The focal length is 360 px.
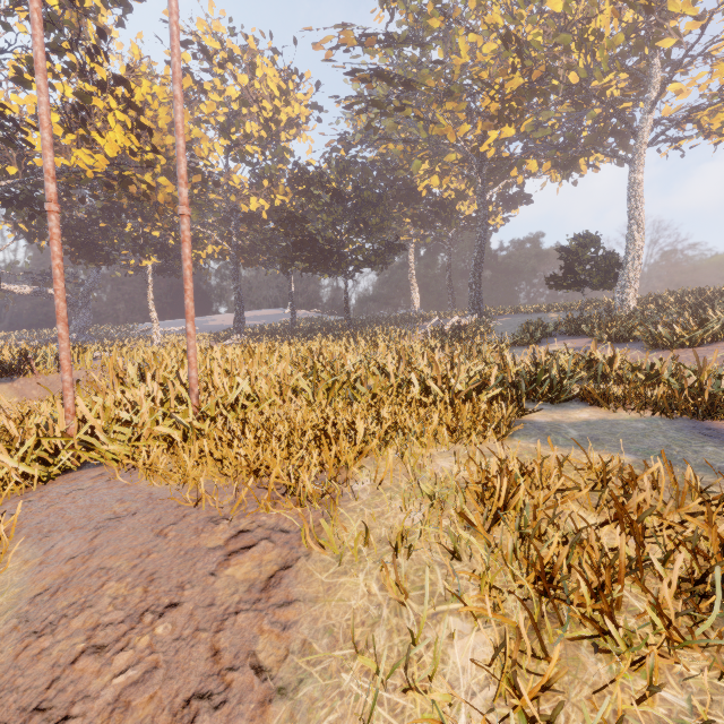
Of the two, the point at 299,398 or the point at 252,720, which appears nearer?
the point at 252,720

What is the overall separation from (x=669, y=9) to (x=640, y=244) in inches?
479

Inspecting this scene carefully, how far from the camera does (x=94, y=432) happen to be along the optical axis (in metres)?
6.73

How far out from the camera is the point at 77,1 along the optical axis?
75.2 feet

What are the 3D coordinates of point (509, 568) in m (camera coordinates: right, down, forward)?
(1.03, 1.44, 2.53)

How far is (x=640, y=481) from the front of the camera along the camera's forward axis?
3.92m

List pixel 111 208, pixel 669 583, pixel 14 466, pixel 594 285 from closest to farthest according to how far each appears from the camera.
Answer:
pixel 669 583 < pixel 14 466 < pixel 594 285 < pixel 111 208

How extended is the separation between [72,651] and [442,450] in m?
4.08

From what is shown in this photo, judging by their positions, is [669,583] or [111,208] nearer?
[669,583]

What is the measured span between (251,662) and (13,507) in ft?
16.0

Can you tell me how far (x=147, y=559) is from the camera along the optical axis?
3.29 metres

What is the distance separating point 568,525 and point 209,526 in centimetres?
335

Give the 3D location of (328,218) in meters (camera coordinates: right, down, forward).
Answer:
(-3.35, -14.37, 36.34)

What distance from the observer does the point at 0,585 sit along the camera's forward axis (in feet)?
11.2

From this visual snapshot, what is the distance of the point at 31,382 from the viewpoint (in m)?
15.4

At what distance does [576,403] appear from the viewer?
312 inches

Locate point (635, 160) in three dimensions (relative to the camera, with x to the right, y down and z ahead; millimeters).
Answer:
(18325, -13544, 24281)

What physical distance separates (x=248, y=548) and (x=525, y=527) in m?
2.46

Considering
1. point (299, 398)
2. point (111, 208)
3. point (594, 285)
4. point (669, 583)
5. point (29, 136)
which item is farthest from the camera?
point (111, 208)

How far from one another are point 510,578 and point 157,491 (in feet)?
14.0

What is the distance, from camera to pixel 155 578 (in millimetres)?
3068

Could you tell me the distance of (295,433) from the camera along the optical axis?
5598 millimetres

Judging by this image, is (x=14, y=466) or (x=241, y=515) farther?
(x=14, y=466)
